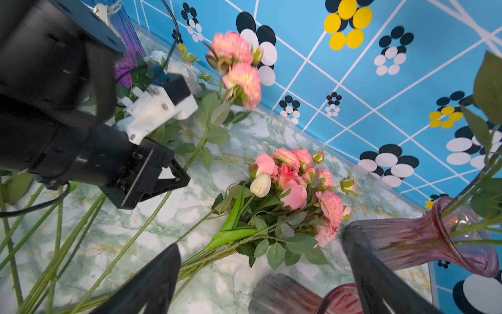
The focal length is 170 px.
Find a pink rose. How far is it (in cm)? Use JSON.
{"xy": [281, 155], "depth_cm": 42.9}
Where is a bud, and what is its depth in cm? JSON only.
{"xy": [260, 185], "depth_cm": 33.7}
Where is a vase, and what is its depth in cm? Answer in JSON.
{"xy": [406, 243], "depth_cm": 29.7}
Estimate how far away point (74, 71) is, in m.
0.12
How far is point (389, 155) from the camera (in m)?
0.52
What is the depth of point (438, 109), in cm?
39.4
